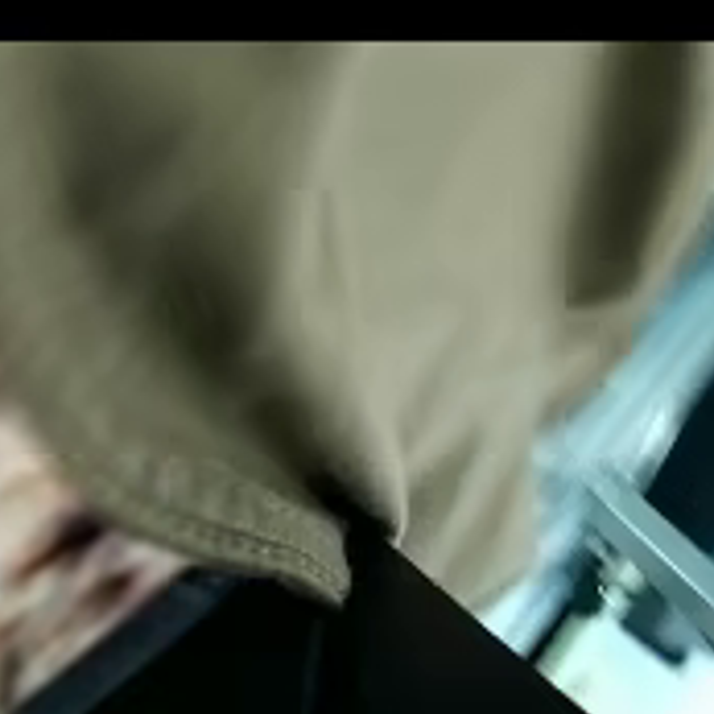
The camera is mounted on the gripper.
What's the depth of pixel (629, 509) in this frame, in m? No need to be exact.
Somewhere near 0.49m.

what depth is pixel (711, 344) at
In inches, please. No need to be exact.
The depth is 24in.

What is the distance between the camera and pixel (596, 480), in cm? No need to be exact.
50cm, roughly.

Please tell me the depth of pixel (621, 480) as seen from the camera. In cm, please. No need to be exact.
I'd say 51cm.

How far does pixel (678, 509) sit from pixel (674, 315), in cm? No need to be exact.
The distance is about 21cm.

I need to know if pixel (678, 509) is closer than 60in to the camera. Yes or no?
Yes.

